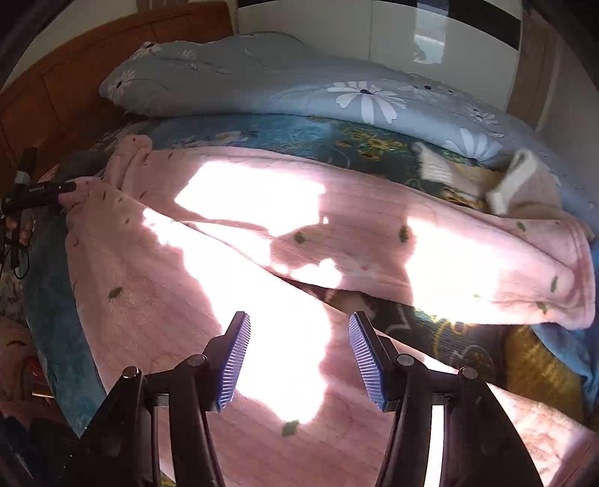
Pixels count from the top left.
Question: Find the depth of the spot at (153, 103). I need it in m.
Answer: The spot at (153, 103) is at a depth of 0.529 meters.

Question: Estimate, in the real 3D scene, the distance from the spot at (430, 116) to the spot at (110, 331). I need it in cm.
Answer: The segment joining the spot at (430, 116) and the spot at (110, 331) has a length of 58.9 centimeters.

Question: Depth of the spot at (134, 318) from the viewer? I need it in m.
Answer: The spot at (134, 318) has a depth from the camera of 0.173 meters.

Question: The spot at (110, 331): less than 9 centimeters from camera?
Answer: No

